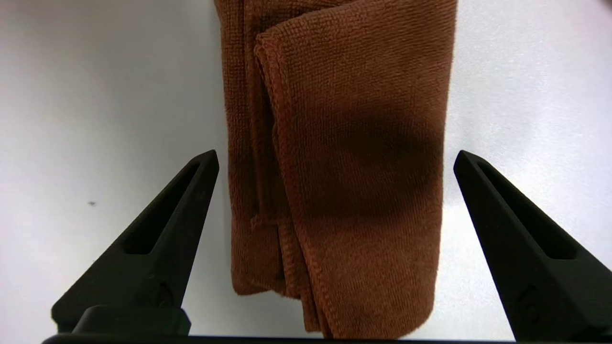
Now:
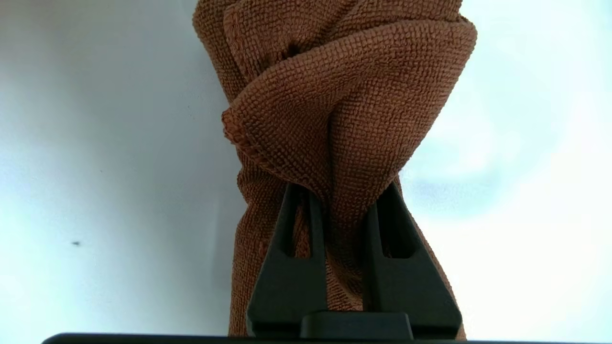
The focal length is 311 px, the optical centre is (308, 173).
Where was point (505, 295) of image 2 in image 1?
[484, 270]
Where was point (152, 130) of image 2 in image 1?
[162, 105]
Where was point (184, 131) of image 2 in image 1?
[191, 106]
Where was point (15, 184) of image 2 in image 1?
[35, 153]
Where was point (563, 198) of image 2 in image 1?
[534, 176]
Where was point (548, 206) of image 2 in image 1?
[520, 183]
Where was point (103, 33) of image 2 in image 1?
[123, 16]
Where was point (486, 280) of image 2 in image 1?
[466, 254]
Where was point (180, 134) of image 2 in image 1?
[187, 109]
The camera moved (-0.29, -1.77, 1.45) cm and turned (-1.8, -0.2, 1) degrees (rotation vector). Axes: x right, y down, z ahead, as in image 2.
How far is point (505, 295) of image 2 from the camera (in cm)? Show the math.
In image 1: (484, 270)
Lens distortion: small
Without the rotation = (484, 270) rotated by (1.8, 0.2, -1) degrees = (485, 257)
Shift in y = 257 - 295 = -38 px
Pixels from centre = 257 - 173 = 84 px
Depth = (focal length * move down - pixels from centre * move ahead) / shift = (311 * (-1.77) - 84 * 1.45) / (-38) = (-550.47 - 121.8) / (-38) = -672.27 / (-38) = 17.7 cm
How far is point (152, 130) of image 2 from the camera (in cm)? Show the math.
In image 1: (162, 105)
Lens distortion: small
Without the rotation = (162, 105) rotated by (1.8, 0.2, -1) degrees = (161, 97)
Shift in y = 97 - 130 = -33 px
Pixels from centre = 97 - 173 = -76 px
Depth = (focal length * move down - pixels from centre * move ahead) / shift = (311 * (-1.77) - (-76) * 1.45) / (-33) = (-550.47 - (-110.2)) / (-33) = -440.27 / (-33) = 13.3 cm
